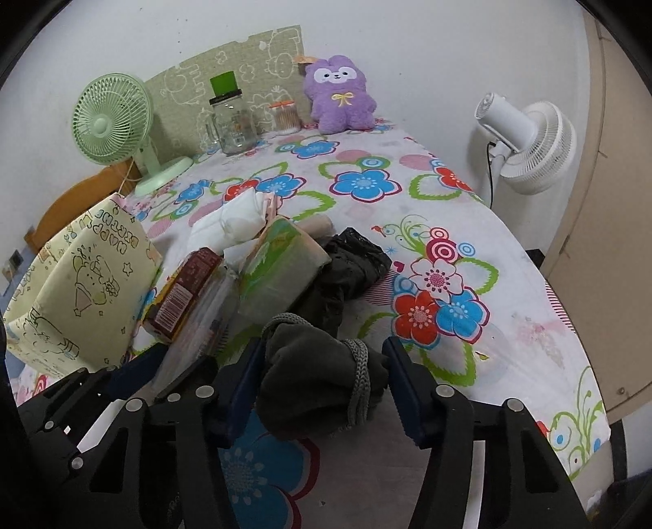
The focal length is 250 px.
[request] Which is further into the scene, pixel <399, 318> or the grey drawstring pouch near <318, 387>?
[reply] pixel <399, 318>
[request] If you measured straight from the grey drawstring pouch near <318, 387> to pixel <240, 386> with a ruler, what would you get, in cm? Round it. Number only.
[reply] 3
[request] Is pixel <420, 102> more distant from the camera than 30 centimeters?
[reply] Yes
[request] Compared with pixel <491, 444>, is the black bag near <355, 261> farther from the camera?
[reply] Yes
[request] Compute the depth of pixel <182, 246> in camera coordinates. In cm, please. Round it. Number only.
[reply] 25
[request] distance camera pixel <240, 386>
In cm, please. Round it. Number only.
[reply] 8
